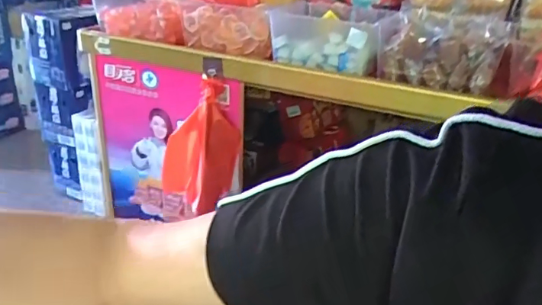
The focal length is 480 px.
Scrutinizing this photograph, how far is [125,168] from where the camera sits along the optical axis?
1.88 m

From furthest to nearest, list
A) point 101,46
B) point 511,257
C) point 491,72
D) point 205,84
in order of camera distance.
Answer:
point 101,46, point 205,84, point 491,72, point 511,257

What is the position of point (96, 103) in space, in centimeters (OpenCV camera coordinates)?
(-63.2, -17.8, 174.8)

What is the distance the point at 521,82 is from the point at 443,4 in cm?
42.7

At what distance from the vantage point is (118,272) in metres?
0.30

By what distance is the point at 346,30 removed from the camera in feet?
4.31

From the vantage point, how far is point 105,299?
285 millimetres

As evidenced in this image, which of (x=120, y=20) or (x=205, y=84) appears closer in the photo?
(x=205, y=84)

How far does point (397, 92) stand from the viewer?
121.6 cm

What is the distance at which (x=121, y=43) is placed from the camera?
1530 mm

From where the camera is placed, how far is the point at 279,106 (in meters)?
2.18

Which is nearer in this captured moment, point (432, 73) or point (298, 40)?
point (432, 73)

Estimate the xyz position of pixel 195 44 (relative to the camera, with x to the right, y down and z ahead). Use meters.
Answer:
(-0.238, -0.341, 1.526)

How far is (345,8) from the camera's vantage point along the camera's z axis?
165.7 centimetres

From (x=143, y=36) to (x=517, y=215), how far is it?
5.225 ft

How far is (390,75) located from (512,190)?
113.6cm

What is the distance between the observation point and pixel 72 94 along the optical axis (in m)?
1.90

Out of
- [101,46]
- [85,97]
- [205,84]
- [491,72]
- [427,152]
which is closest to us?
[427,152]

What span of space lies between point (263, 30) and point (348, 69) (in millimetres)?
346

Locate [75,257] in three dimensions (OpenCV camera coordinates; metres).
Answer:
(-0.118, 0.063, 0.292)

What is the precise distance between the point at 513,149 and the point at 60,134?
202.5cm

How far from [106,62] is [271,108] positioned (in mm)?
867

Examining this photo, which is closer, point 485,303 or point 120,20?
point 485,303
